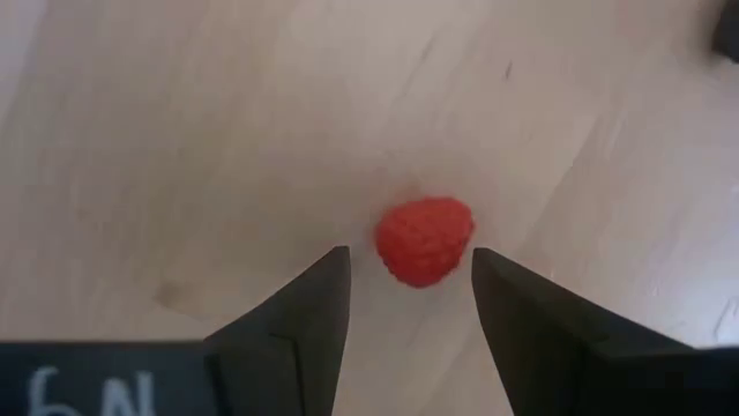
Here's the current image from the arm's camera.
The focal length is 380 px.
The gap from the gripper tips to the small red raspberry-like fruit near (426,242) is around 1.3 centimeters.
